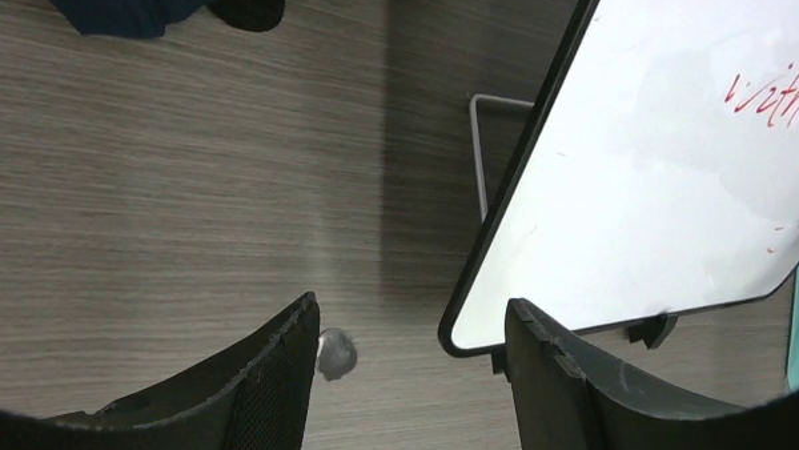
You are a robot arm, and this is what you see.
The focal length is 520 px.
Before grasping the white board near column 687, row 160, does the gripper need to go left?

No.

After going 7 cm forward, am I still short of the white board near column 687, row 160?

Yes.

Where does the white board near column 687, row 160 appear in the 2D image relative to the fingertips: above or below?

Above.

